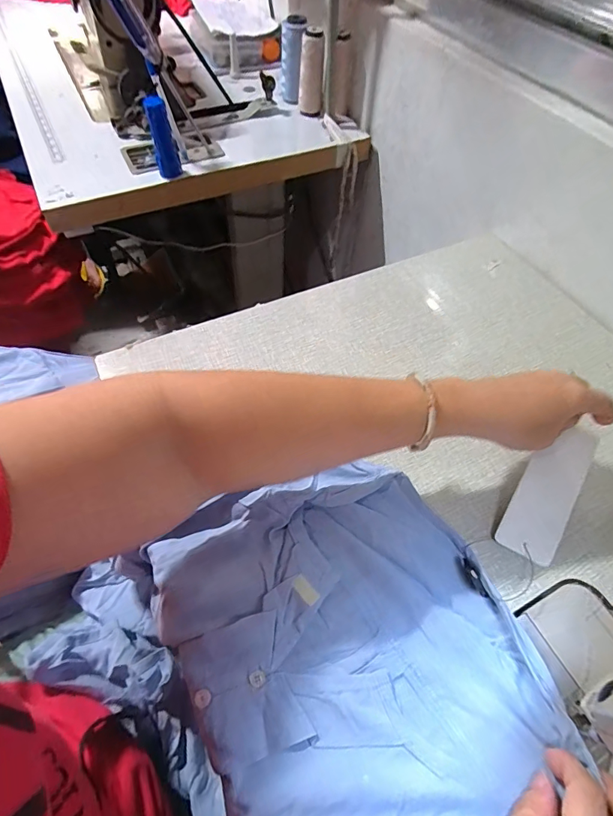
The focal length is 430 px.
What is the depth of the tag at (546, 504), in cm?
35.2
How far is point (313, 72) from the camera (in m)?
0.711
